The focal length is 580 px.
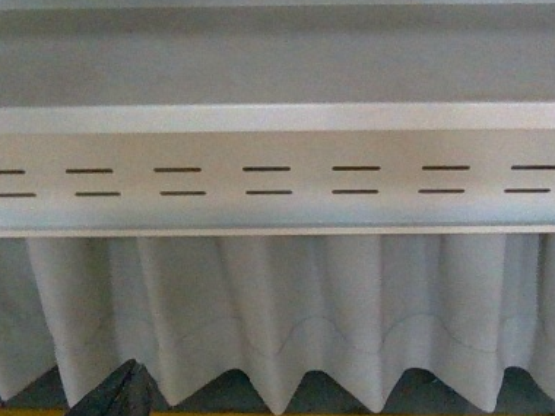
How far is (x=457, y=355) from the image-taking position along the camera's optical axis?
716 mm

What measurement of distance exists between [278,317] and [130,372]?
0.626 metres

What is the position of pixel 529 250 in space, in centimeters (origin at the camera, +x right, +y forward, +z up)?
(30.6, 68.6, -5.1)

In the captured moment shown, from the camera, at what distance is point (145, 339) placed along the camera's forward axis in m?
0.781

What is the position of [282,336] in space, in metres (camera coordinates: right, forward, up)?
(0.007, 0.724, -0.161)

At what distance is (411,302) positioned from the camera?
0.739 m

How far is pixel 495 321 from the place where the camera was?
2.247 ft

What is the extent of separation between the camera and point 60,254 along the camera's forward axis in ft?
2.235

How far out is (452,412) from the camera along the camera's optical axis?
2.644 feet

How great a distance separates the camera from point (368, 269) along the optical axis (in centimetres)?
66.6

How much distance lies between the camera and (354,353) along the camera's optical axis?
715mm

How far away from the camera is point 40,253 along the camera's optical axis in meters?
0.677

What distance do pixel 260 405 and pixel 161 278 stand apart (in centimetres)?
27.0

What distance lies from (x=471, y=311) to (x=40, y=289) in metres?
0.517

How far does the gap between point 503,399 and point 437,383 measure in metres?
0.089

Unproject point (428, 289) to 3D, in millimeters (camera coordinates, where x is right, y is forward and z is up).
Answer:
(193, 730, -105)
